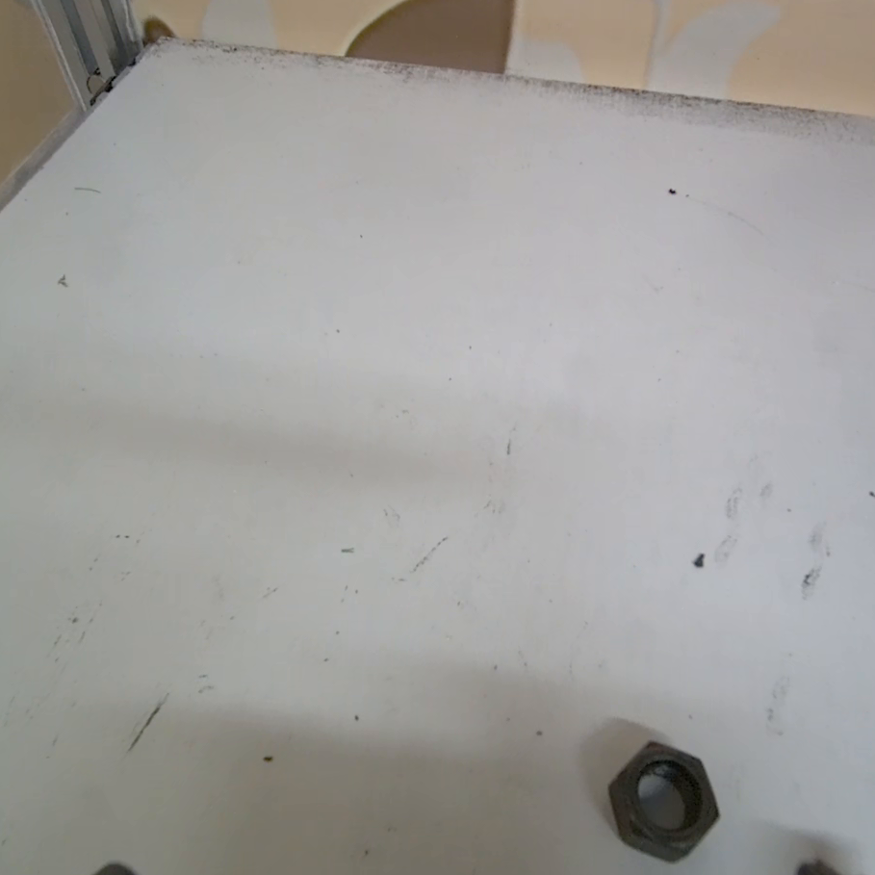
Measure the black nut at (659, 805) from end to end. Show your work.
Real size ≈ 2.4 cm
Edges: (627, 844), (698, 759)
Size in pixels = √((698 − 627)² + (844 − 759)²) = 111 px
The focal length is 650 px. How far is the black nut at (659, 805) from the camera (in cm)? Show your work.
Depth = focal length × real size / size in pixels = 650 × 2.4 / 111 = 14.1 cm
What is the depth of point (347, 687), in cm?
16.6
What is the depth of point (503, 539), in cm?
19.1
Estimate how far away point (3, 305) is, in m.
0.239
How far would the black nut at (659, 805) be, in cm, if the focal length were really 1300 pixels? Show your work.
Depth = focal length × real size / size in pixels = 1300 × 2.4 / 111 = 28.1 cm
